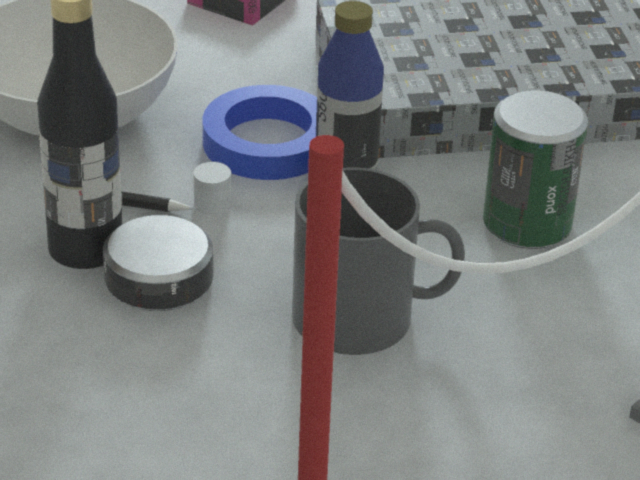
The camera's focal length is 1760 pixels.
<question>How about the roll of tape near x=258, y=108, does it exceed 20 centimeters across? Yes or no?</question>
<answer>No</answer>
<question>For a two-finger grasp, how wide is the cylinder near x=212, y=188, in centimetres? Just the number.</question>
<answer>3</answer>
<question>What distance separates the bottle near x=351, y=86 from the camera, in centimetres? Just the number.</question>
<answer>140</answer>
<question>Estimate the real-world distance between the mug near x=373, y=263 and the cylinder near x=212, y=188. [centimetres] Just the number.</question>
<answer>22</answer>
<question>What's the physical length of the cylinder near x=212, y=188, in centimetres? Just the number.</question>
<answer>4</answer>
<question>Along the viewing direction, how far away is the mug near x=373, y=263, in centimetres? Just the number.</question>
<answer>127</answer>
